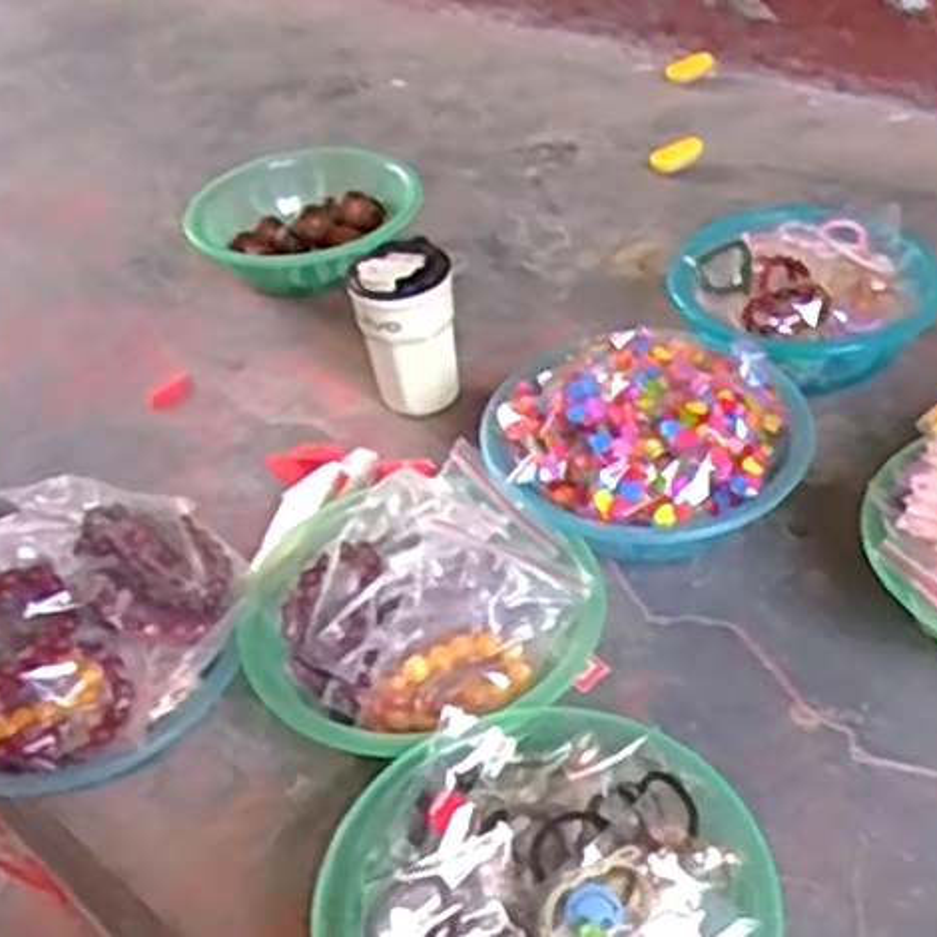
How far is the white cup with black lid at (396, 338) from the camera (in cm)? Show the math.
Endpoints: (388, 243), (441, 411)
True span ~ 15.2 cm
Span in pixels = sqrt((441 - 388)**2 + (411 - 243)**2) = 176 px
Focal length ~ 1240 px
Depth = focal length * true span / span in pixels = 1240 * 15.2 / 176 = 107.1 cm
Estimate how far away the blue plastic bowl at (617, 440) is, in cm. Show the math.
Endpoints: (478, 444), (816, 444)
True span ~ 25.6 cm
Span in pixels = 816 - 478 = 338 px
Depth = focal length * true span / span in pixels = 1240 * 25.6 / 338 = 93.9 cm
